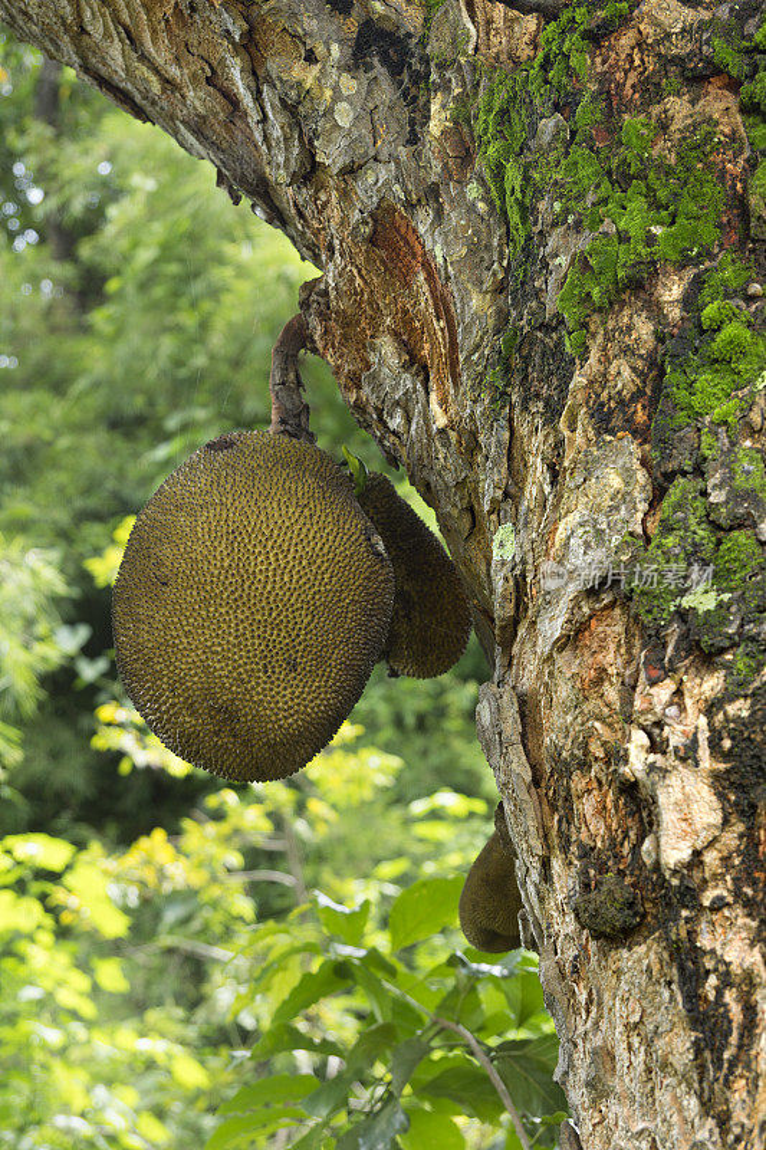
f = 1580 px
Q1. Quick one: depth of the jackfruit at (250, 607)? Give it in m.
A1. 1.57 m.

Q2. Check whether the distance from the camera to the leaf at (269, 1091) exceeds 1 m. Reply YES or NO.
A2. YES.

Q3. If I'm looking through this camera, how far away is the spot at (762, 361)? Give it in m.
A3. 1.19 m.

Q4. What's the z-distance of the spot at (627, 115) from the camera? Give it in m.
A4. 1.30 m.

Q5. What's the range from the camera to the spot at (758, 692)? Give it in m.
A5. 1.11 m.

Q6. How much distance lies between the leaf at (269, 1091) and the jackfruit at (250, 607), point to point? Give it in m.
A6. 0.51 m.

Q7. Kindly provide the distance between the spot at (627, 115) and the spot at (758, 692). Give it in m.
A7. 0.50 m.

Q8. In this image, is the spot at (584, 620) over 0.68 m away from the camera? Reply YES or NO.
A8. YES.

